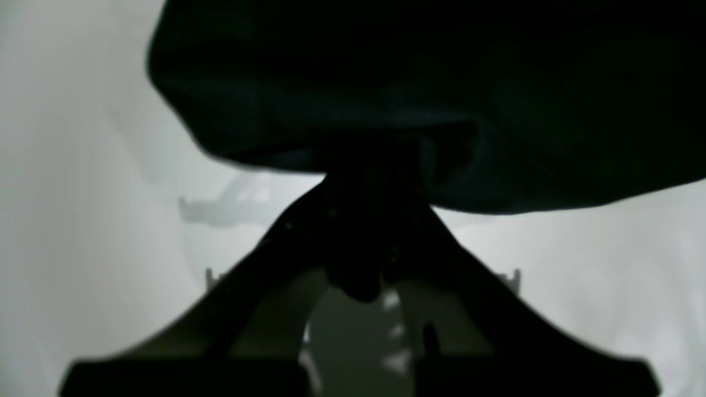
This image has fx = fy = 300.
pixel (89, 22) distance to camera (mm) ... 161
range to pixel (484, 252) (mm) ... 162
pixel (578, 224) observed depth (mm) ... 158
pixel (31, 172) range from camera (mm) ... 171
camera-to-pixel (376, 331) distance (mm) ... 162
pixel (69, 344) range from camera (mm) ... 181
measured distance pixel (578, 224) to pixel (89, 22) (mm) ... 287
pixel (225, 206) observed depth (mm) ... 162
